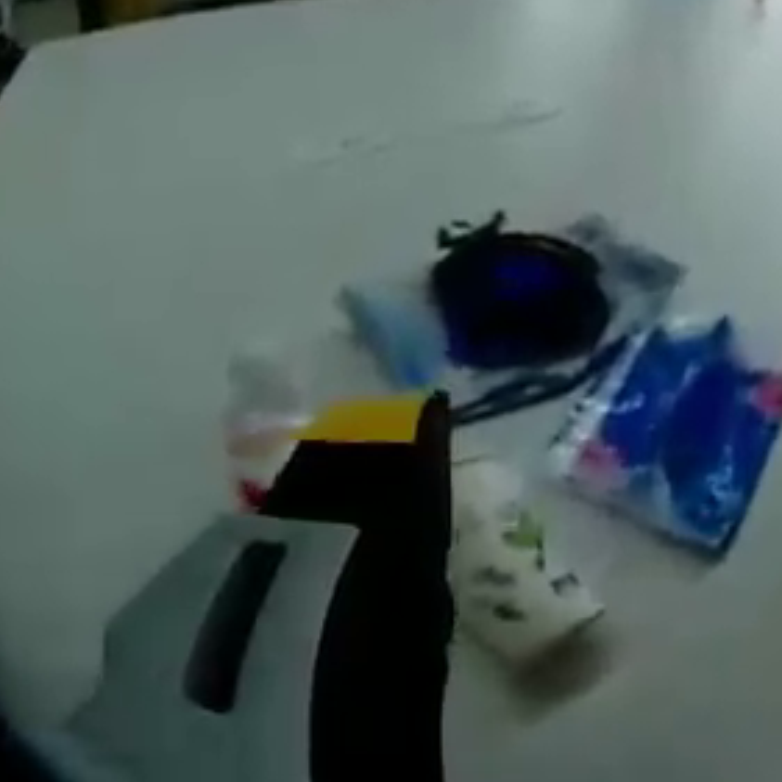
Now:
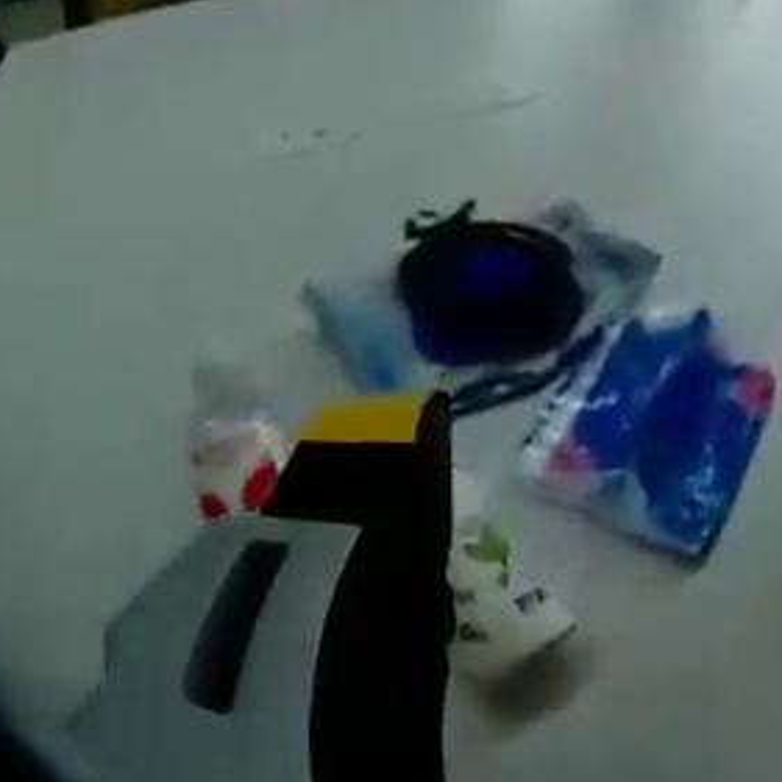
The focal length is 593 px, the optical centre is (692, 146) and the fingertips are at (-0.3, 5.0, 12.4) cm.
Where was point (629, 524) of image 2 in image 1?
[655, 518]
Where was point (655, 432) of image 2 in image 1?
[678, 433]
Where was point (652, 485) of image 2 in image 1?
[676, 481]
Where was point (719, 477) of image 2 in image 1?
[737, 475]
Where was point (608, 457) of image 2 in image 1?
[634, 455]
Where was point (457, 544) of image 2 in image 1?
[485, 534]
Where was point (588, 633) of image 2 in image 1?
[614, 619]
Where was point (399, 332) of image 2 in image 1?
[432, 335]
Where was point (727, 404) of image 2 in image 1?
[745, 408]
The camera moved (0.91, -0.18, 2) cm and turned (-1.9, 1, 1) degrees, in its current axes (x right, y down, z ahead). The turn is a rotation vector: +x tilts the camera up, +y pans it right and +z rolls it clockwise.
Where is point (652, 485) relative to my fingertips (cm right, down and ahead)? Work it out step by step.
Same point in image 1: (676, 481)
Lens distortion: noticeable, but triangulation still works here
Without the rotation = (676, 481) rotated by (1.9, -1, -1) degrees = (672, 456)
Shift in y = 456 − 485 = -29 px
Pixels from centre = 456 − 146 = 310 px
Depth = (focal length × move down − pixels from centre × move ahead) / shift = (593 × (-0.18) − 310 × 2) / (-29) = (-106.74 − 620) / (-29) = -726.74 / (-29) = 25.1 cm
Right of the camera ≈ -1.9 cm
Down from the camera ≈ 16.3 cm
From the fingertips = (right, down, depth) − fingertips = (-1.9, 16.3, 25.1) − (-0.3, 5.0, 12.4) = (-1.6, 11.3, 12.7) cm
Would closing now pinch that exact spot? no
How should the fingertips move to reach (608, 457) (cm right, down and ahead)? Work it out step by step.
Same point in image 1: (634, 455)
Lens distortion: noticeable, but triangulation still works here
Without the rotation = (634, 455) rotated by (1.9, -1, -1) degrees = (630, 432)
Shift in y = 432 − 457 = -25 px
Pixels from centre = 432 − 146 = 286 px
Depth = (focal length × move down − pixels from centre × move ahead) / shift = (593 × (-0.18) − 286 × 2) / (-25) = (-106.74 − 572) / (-25) = -678.74 / (-25) = 27.1 cm
Right of the camera ≈ -4.3 cm
Down from the camera ≈ 15.9 cm
From the fingertips = (right, down, depth) − fingertips = (-4.3, 15.9, 27.1) − (-0.3, 5.0, 12.4) = (-4.0, 10.9, 14.7) cm
Would closing now pinch that exact spot? no
